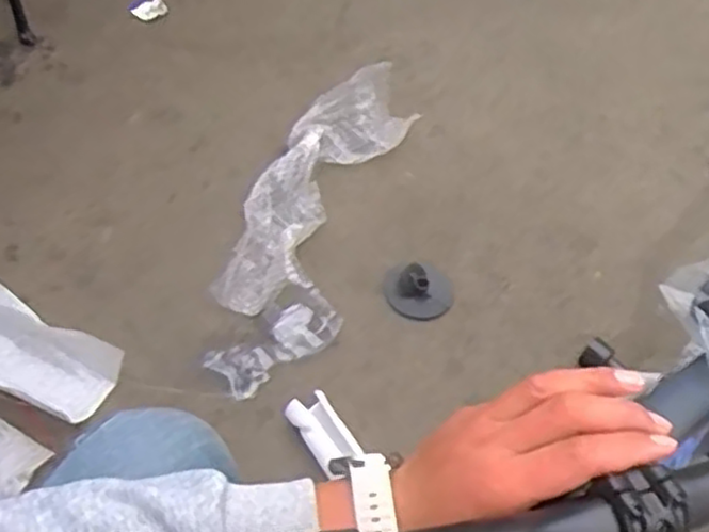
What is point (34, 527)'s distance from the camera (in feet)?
1.388

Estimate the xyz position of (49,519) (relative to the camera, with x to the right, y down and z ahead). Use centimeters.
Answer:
(-16.7, 13.9, 43.1)

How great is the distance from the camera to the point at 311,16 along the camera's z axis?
155.0cm

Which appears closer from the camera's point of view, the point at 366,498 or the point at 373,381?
the point at 366,498

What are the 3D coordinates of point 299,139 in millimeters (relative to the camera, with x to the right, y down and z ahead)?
(-91, -208, 1282)

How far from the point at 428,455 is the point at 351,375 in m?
0.640

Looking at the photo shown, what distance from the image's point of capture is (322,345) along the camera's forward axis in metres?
1.097

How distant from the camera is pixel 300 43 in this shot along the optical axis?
1.514 meters

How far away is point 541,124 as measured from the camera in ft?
4.669

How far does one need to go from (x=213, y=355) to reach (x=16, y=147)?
1.704 ft

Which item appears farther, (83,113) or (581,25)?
(581,25)

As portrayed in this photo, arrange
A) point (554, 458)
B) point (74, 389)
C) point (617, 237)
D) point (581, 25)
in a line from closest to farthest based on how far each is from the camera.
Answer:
point (554, 458) → point (74, 389) → point (617, 237) → point (581, 25)

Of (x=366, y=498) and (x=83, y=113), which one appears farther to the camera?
(x=83, y=113)

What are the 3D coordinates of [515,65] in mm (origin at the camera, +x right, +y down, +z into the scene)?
(315, -392, 1523)

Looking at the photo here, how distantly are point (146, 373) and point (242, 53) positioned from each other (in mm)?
679

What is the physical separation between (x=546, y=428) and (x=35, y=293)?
0.944 meters

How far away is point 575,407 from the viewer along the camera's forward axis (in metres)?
0.420

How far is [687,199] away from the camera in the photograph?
1.326 m

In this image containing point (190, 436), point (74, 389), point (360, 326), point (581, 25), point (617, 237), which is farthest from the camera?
point (581, 25)

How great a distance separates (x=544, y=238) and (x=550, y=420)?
860 mm

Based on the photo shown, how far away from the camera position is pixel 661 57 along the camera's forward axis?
158.8 cm

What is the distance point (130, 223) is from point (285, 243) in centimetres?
26.2

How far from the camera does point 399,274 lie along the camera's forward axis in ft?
3.935
